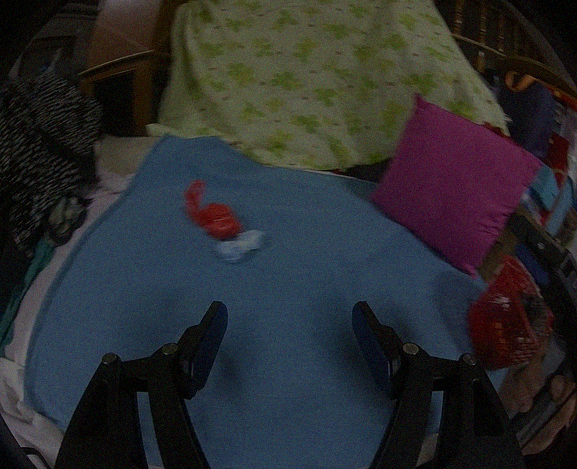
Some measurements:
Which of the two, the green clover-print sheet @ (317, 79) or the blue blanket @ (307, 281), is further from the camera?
green clover-print sheet
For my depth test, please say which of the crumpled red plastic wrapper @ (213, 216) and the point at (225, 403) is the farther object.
crumpled red plastic wrapper @ (213, 216)
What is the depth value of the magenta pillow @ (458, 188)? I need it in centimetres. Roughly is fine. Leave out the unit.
38
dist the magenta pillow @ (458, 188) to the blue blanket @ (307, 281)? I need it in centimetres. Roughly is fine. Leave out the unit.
40
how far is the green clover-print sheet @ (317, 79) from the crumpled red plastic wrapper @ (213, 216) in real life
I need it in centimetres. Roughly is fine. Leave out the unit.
86
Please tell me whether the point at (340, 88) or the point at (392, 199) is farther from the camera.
point at (340, 88)
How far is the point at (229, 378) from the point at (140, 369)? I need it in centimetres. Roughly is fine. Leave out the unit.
17
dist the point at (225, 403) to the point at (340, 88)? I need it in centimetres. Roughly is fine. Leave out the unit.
113
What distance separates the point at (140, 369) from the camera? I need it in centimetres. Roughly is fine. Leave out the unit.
6
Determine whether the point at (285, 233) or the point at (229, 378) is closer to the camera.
point at (229, 378)
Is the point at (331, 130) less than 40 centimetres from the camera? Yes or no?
no
